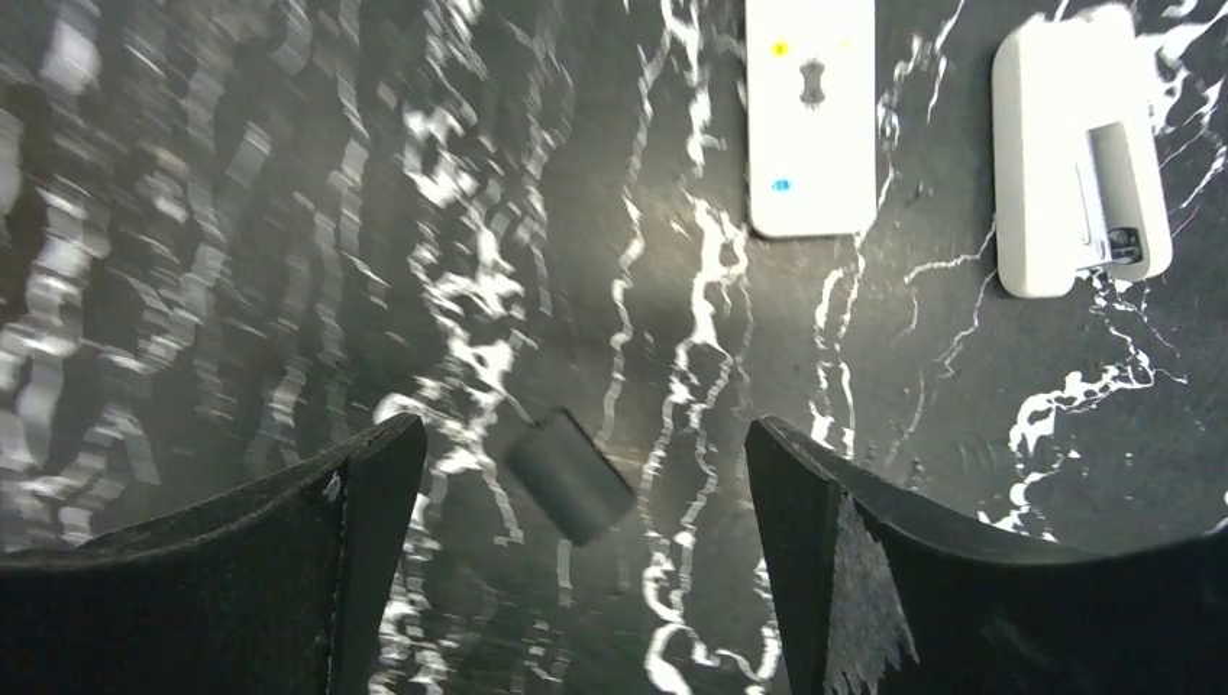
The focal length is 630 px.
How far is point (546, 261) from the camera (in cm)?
28.6
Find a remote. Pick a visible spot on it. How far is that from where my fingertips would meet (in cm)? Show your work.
Where the fingertips would meet: at (581, 428), depth: about 14.9 cm
Remote: at (811, 123), depth: about 24.8 cm
Forward = object depth - fingertip depth = 24.8 - 14.9 = 9.9 cm
Right of the fingertips: about 8.6 cm
Down from the fingertips: about -10.9 cm
Total distance = sqrt(forward^2 + right^2 + down^2) = sqrt(9.9^2 + 8.6^2 + (-10.9)^2) = 17.1 cm
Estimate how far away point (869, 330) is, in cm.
27.6
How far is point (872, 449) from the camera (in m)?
0.28
